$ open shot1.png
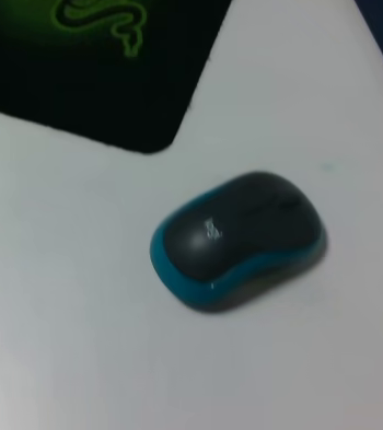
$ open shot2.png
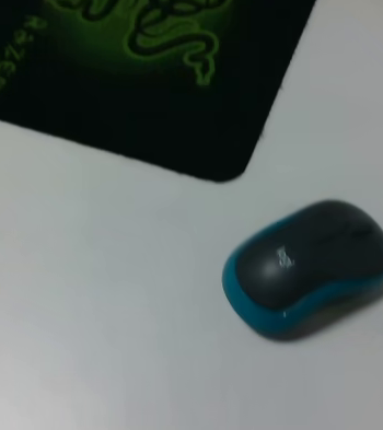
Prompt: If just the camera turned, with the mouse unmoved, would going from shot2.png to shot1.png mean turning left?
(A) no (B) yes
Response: A

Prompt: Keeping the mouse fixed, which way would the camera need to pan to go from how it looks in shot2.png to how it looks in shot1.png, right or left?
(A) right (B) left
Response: A

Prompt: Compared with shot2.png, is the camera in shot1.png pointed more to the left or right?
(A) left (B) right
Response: B

